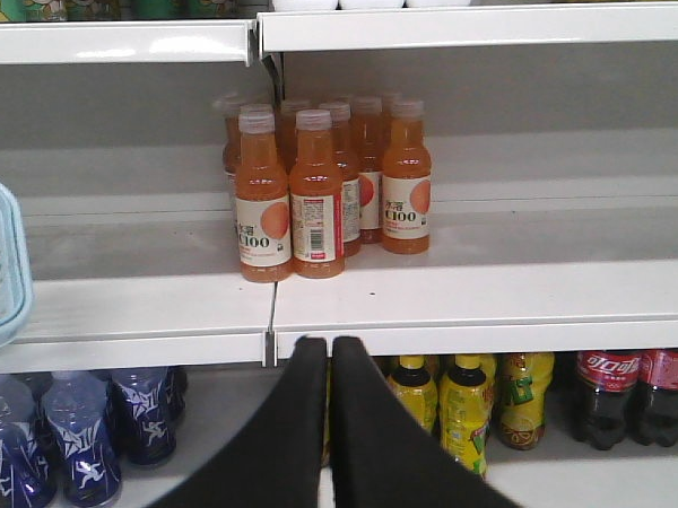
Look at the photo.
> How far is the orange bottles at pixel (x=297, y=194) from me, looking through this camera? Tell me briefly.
Close to 0.641 m.
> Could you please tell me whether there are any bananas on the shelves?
No, there aren't any.
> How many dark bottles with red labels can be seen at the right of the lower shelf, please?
There are two dark bottles with red labels.
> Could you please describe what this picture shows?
The picture shows white shelves stocked with various bottled drinks, including orange bottles on the middle shelf and dark blue, yellow and dark brown ones below, with a dark gripper in the foreground.
